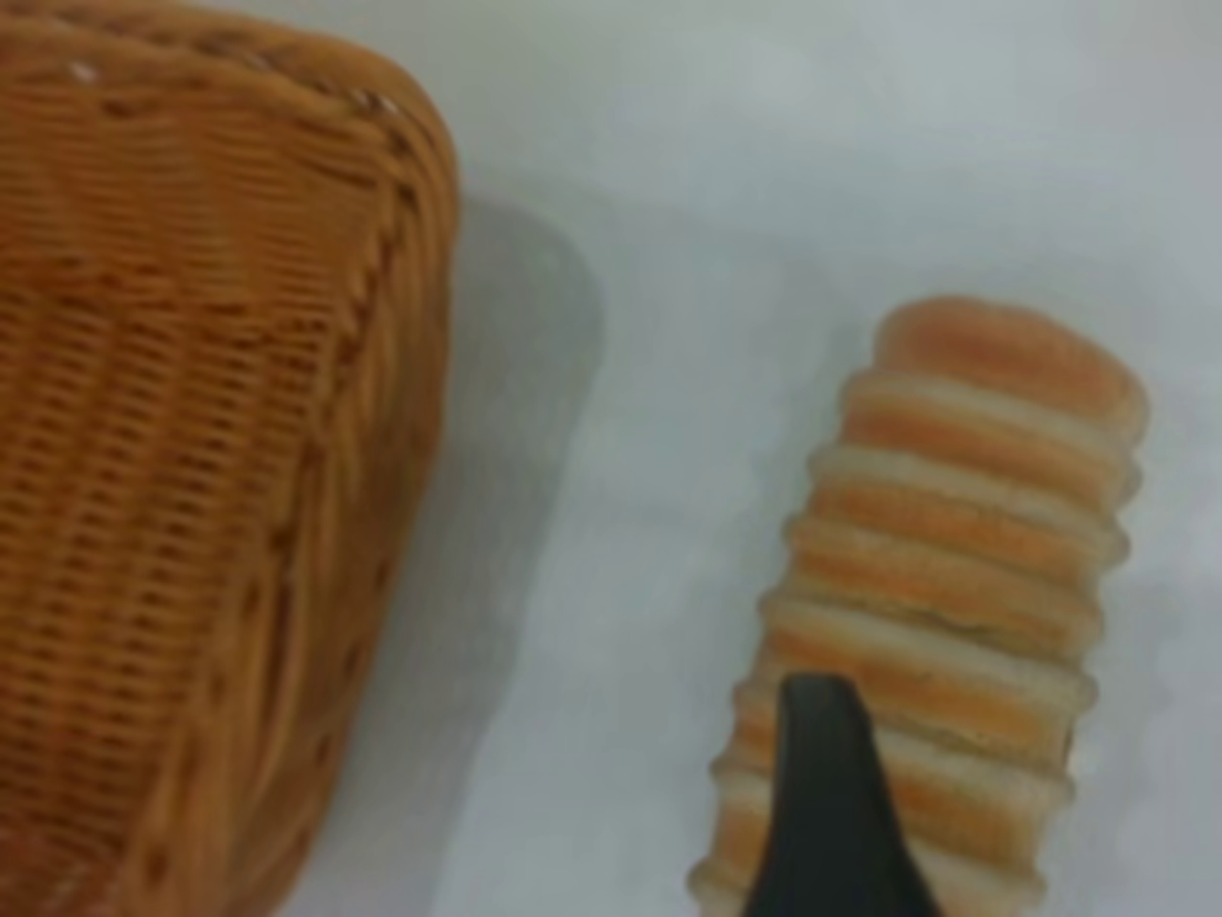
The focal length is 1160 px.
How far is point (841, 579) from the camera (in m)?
0.209
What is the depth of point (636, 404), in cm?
26.8
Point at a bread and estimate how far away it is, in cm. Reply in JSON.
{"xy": [951, 539], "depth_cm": 20.4}
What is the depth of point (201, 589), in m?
0.274
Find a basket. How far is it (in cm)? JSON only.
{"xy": [193, 597], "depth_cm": 27.4}
